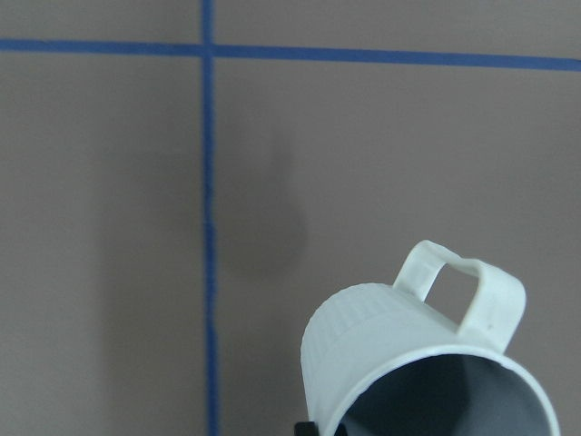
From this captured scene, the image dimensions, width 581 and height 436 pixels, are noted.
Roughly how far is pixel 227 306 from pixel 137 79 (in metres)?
0.193

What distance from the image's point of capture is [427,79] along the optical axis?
0.330 meters

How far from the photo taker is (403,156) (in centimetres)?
33.2

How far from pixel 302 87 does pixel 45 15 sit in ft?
0.690

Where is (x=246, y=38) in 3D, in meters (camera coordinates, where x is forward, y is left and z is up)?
(0.330, 0.035, 0.142)

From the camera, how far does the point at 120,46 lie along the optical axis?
331 mm

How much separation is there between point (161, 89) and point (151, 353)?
21.1 cm

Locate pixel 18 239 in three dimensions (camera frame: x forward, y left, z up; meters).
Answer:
(0.338, 0.218, -0.015)

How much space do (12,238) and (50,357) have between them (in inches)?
3.96

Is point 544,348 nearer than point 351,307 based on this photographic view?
No

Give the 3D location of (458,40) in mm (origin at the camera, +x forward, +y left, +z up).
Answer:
(328, -131, 140)

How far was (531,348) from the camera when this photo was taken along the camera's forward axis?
33.7 cm

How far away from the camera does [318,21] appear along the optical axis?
32.9 centimetres

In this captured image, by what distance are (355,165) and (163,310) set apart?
0.191m

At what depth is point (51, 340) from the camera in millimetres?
339

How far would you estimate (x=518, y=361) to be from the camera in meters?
0.338

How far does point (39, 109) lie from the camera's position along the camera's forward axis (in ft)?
1.095

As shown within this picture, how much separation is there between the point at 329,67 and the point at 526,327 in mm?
259

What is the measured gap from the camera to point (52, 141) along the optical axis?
335 mm

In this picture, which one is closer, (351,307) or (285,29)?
(351,307)
